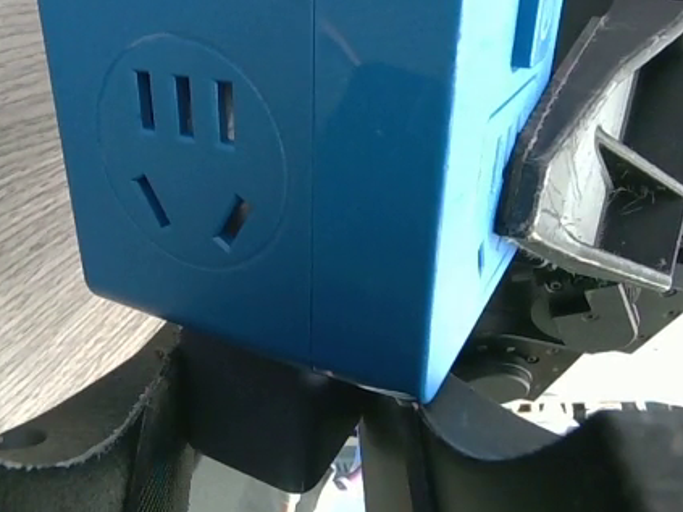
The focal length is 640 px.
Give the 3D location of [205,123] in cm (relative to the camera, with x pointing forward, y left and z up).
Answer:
(7.9, 1.7, 1.7)

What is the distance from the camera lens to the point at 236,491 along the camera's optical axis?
0.287m

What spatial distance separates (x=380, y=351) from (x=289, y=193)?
0.024 metres

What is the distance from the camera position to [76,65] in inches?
3.28

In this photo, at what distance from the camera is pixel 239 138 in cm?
7.8

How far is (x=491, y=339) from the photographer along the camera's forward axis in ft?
1.093

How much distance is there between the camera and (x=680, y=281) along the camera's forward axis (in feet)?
0.926

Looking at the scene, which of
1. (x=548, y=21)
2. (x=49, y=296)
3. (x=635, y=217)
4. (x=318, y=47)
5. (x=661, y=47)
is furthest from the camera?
(x=49, y=296)

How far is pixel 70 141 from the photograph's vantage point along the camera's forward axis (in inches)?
3.54

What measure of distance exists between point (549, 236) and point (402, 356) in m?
0.038

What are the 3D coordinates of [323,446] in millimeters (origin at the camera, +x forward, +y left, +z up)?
(114, 3, -34)

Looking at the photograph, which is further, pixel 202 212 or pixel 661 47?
pixel 661 47

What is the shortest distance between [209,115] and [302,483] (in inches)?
2.70

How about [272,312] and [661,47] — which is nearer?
[272,312]

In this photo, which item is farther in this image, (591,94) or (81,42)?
(591,94)

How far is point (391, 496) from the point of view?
0.294 feet

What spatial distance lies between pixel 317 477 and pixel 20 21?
0.532 feet

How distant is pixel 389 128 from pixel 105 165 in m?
0.044

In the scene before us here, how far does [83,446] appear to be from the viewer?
2.77 inches

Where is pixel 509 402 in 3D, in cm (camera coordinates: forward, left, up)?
(36.0, -9.3, -8.2)

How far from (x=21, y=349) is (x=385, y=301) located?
0.138 metres

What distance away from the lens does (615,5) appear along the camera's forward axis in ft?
0.451

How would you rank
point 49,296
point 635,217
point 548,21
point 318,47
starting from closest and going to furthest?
point 318,47 < point 548,21 < point 635,217 < point 49,296
